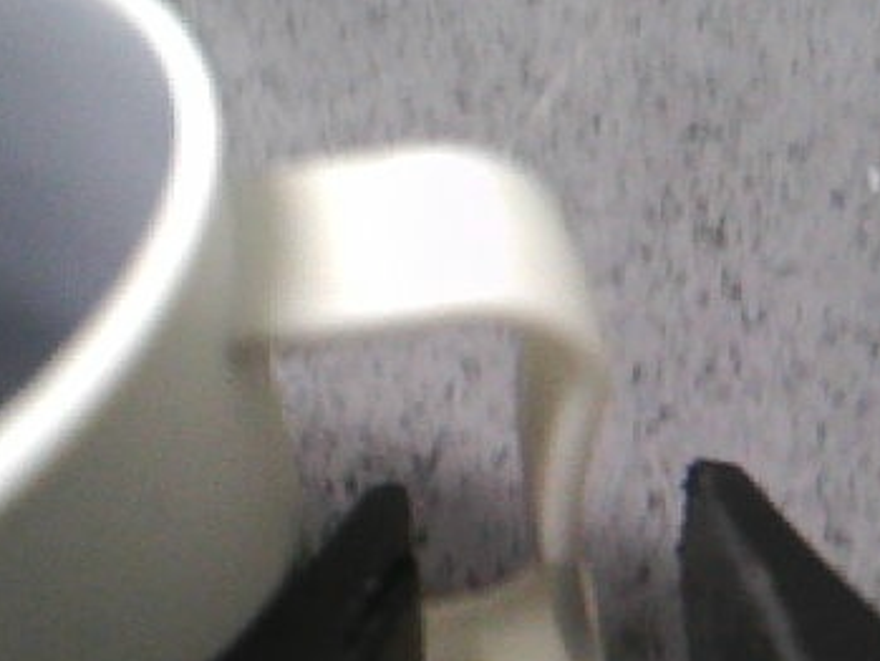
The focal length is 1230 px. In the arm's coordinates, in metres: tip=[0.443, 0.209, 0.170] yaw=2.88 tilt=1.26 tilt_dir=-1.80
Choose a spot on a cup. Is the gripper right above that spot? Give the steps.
Cup: pixel (21, 488)
Where the gripper would land: (564, 582)
Gap right in the image ≈ -0.018 m
Gap up in the image ≈ -0.036 m (measured parallel to the ground, though from here the point appears above the landing spot)
Image right, in the arm's axes = (cos(yaw), sin(yaw)) = (cos(2.88), sin(2.88)) = (-0.966, 0.259)
Image up, in the arm's axes = (-sin(yaw), cos(yaw)) = (-0.259, -0.966)
Move = gap right × image right + gap up × image up = -0.018 × (-0.966, 0.259) + (-0.036) × (-0.259, -0.966) = (0.027, 0.030) m
Target = tip + move = (0.443, 0.209) + (0.027, 0.030) = (0.470, 0.239) m
Distance to move = √(0.027² + 0.030²) = 0.040 m
Lined up (within 0.02 m)? 0.040 ≥ 0.02, so no
